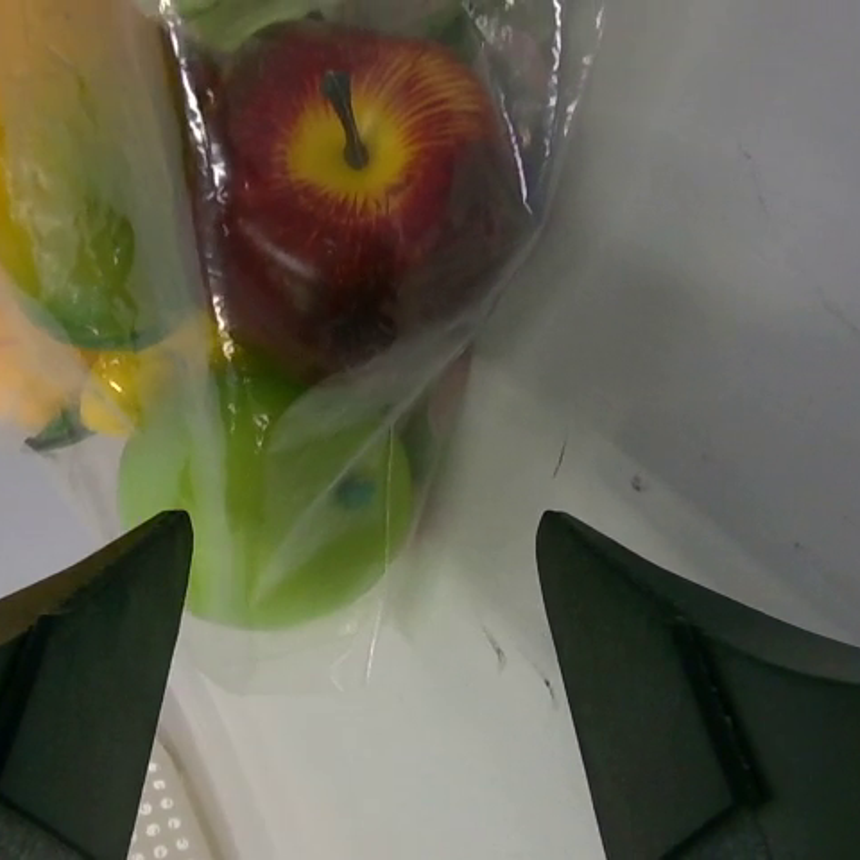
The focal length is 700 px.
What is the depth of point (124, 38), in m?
0.144
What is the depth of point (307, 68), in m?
0.134
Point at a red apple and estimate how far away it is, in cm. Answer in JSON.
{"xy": [369, 192], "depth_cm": 13.6}
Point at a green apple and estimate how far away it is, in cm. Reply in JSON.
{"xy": [301, 524], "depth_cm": 17.7}
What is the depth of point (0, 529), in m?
0.344
